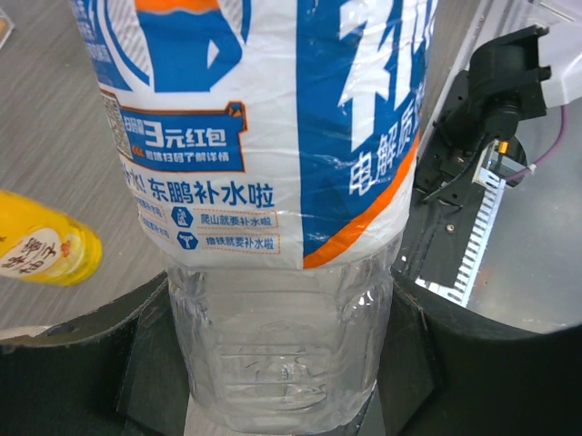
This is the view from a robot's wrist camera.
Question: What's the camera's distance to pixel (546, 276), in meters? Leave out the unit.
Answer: 0.444

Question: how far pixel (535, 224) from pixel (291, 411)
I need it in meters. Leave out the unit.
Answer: 0.483

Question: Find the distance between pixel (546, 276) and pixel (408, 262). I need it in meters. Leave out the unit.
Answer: 0.183

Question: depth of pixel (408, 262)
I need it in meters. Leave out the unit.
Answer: 0.425

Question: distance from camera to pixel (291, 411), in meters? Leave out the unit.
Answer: 0.103

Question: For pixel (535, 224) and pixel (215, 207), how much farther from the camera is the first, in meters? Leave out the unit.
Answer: 0.396

